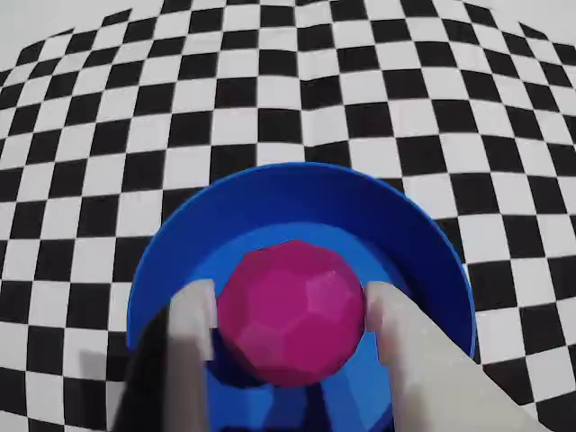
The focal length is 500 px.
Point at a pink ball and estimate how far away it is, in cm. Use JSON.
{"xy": [291, 303], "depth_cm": 11.4}
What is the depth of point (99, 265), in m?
0.18
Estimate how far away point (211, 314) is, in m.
0.12
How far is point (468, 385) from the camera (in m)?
0.07
